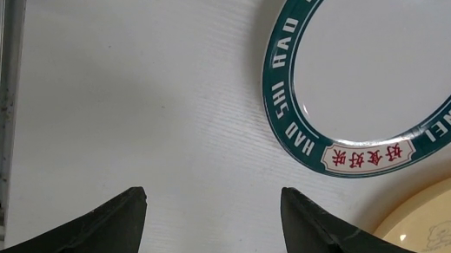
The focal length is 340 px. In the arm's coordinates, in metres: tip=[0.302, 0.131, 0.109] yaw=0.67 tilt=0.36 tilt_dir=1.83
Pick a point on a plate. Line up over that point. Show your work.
Plate: at (381, 69)
Going straight down, the gripper lands at: (194, 105)
Error right in the image ≈ 0.128 m
Error up in the image ≈ 0.020 m
Image right, in the arm's axes = (cos(yaw), sin(yaw)) = (cos(0.67), sin(0.67)) = (0.784, 0.621)
Image up, in the arm's axes = (-sin(yaw), cos(yaw)) = (-0.621, 0.784)
Move = error right × image right + error up × image up = 0.128 × (0.784, 0.621) + 0.020 × (-0.621, 0.784) = (0.088, 0.095) m
Goal = tip + move = (0.302, 0.131) + (0.088, 0.095) = (0.390, 0.226) m
Distance to move = √(0.088² + 0.095²) = 0.129 m
Lined up already (within 0.02 m)? 0.129 ≥ 0.02, so no
